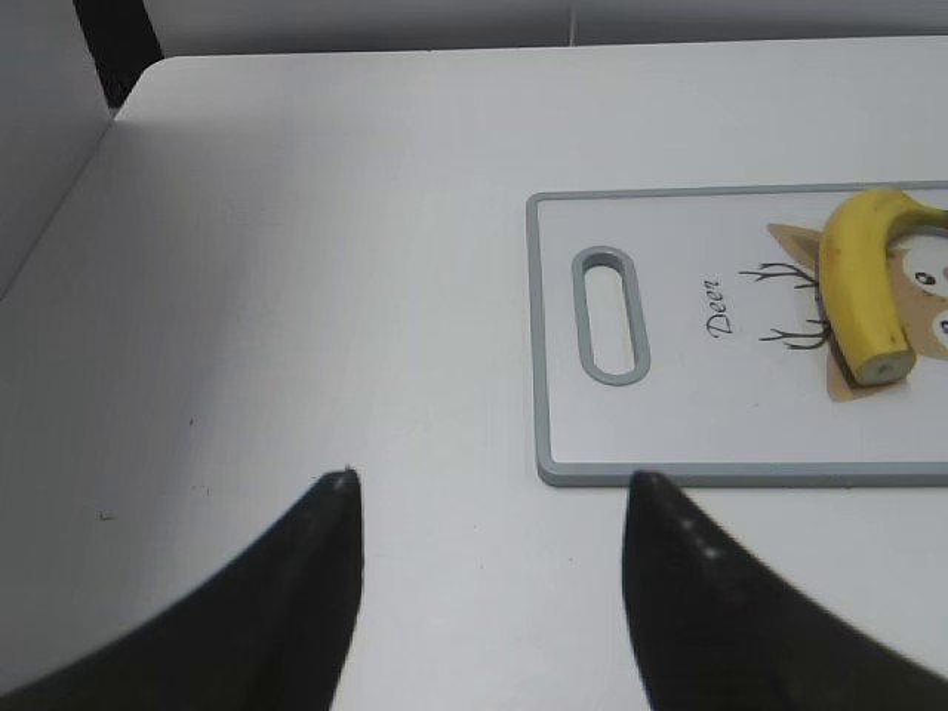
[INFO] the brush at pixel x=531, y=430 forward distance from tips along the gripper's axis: Not in frame
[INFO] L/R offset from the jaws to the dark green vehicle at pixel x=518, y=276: Not found
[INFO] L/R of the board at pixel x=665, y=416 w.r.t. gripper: Right
